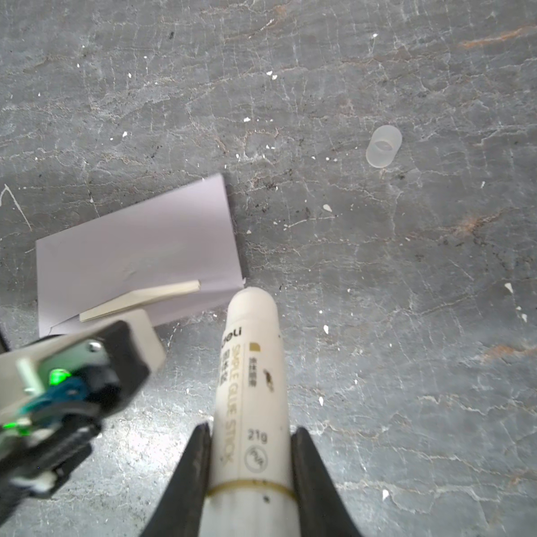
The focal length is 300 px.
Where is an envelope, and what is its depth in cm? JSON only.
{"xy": [164, 241], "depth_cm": 30.5}
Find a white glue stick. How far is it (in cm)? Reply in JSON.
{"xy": [250, 504], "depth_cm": 7.0}
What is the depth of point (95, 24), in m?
0.368
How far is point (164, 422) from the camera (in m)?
0.275
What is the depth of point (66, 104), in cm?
35.5
